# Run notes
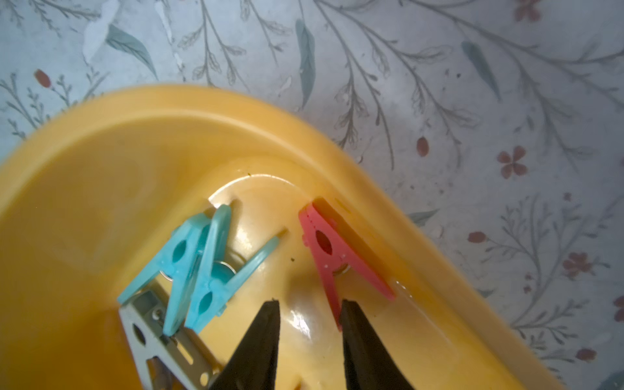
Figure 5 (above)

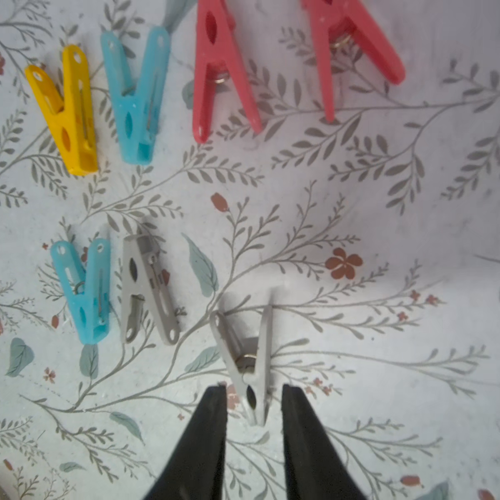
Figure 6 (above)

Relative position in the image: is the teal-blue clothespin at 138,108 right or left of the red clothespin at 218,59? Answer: Left.
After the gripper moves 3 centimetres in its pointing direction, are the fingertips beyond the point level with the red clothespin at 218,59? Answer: No.
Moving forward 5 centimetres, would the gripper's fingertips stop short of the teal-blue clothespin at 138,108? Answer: Yes.
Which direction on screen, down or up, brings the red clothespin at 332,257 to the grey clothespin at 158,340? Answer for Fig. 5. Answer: Down.
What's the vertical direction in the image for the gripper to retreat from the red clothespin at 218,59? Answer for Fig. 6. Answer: Down.
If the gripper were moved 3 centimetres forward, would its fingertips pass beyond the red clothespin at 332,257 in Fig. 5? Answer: Yes.
